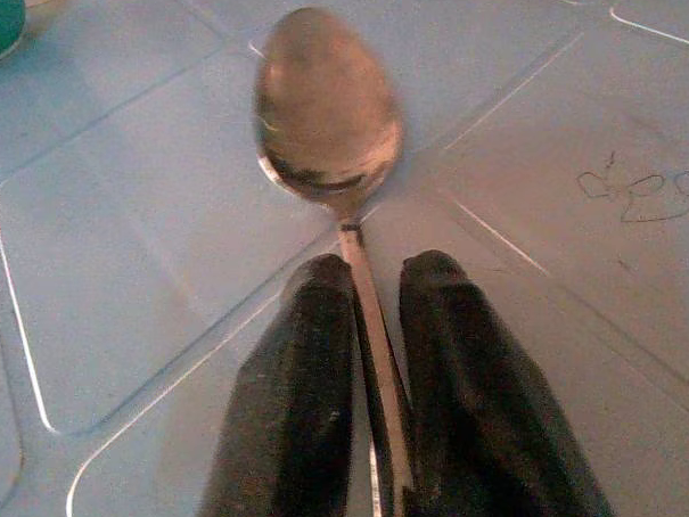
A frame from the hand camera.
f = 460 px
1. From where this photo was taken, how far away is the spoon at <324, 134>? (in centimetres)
12.4 cm
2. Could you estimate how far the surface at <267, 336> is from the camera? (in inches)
3.2 in
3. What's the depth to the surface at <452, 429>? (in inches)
2.5 in
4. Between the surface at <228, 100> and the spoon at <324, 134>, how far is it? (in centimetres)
6.6 cm
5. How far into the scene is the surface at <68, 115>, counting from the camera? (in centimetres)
18.5 cm
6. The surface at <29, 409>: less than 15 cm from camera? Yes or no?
Yes
